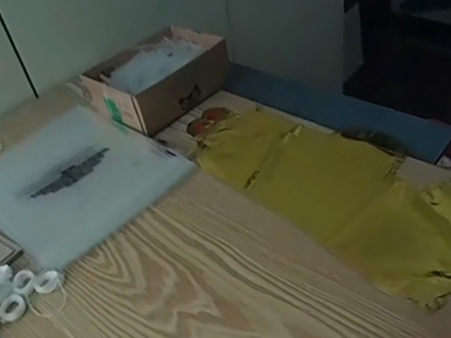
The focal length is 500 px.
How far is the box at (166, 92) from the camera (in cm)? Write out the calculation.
Endpoints: (97, 109), (225, 40)
Real size ≈ 21.8 cm
Size in pixels = √((225 − 97)² + (109 − 40)²) = 145 px
Depth = focal length × real size ÷ size in pixels = 500 × 21.8 ÷ 145 = 75.2 cm
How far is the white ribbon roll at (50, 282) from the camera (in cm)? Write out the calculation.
Endpoints: (36, 291), (63, 274)
Real size ≈ 3.4 cm
Size in pixels = √((63 − 36)² + (291 − 274)²) = 32 px
Depth = focal length × real size ÷ size in pixels = 500 × 3.4 ÷ 32 = 53.1 cm
